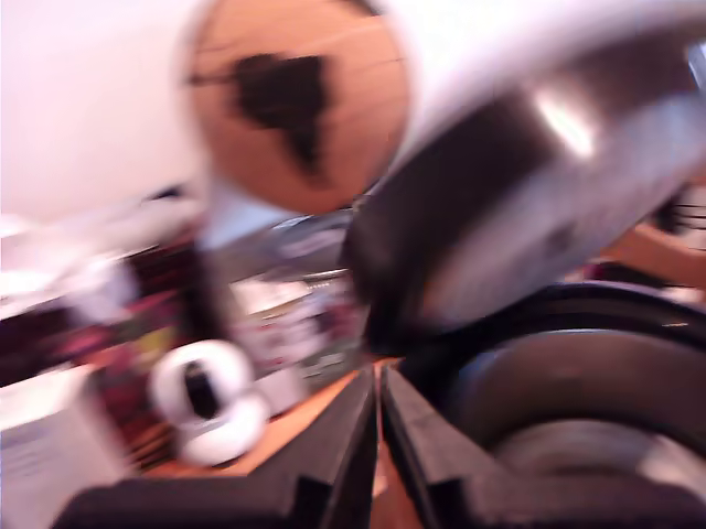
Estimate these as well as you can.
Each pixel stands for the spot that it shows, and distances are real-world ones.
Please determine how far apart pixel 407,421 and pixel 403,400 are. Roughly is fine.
~1 cm

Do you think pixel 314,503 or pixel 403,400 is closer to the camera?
pixel 314,503

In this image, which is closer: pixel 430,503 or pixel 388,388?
pixel 430,503

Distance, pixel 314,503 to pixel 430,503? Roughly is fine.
~2 cm

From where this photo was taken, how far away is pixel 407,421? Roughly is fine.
~10 cm

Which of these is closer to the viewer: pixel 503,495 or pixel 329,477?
pixel 503,495

